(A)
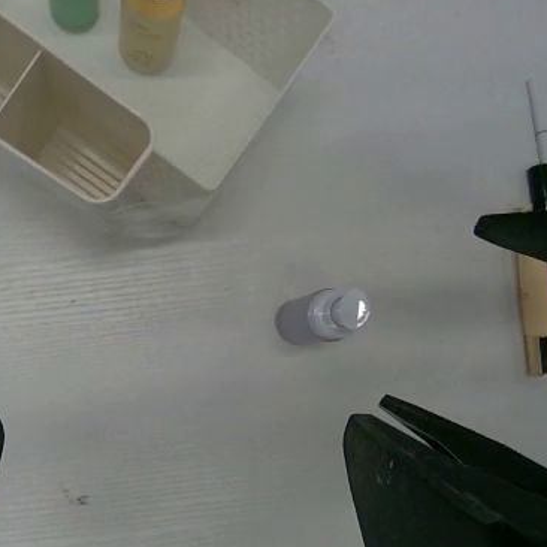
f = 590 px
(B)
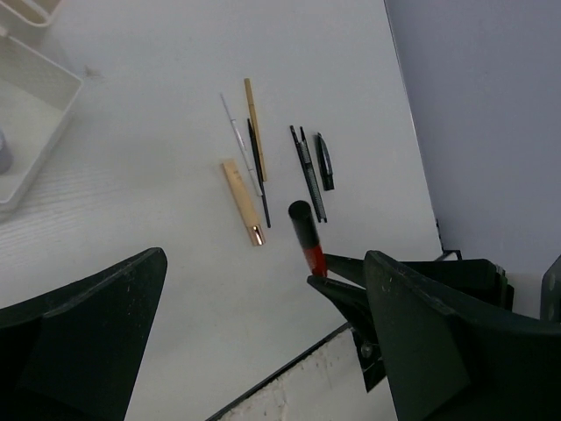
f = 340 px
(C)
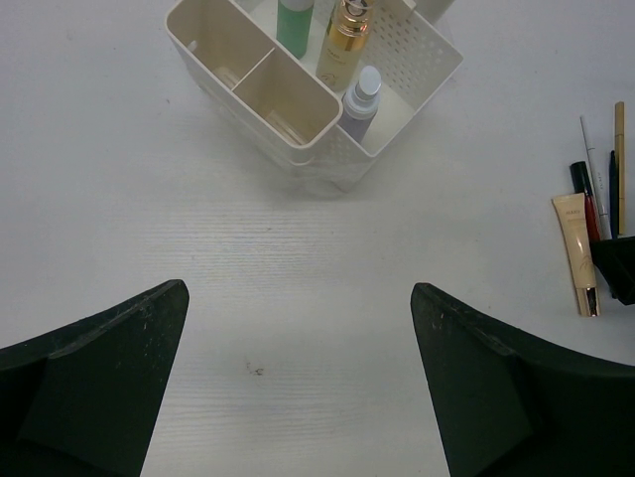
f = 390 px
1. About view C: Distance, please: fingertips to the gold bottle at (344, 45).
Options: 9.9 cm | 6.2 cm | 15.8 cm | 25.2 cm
25.2 cm
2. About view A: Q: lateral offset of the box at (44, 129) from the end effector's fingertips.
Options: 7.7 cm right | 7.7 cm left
7.7 cm left
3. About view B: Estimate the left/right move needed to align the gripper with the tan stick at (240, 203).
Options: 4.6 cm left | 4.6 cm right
4.6 cm left
